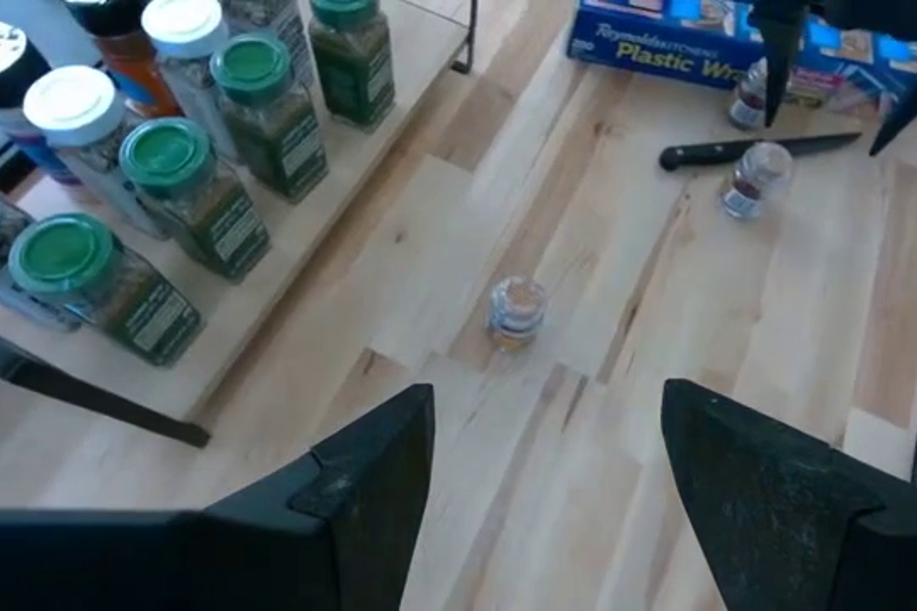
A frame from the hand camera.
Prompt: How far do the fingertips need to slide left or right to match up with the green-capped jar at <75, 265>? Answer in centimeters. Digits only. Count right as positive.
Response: -20.5

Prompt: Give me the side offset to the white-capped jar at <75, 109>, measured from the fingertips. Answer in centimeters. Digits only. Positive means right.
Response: -23.1

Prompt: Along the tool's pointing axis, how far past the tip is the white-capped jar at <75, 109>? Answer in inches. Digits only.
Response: 8.2

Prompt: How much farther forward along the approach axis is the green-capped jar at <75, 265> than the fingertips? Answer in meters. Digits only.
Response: 0.148

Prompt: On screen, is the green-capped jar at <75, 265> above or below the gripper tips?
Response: above

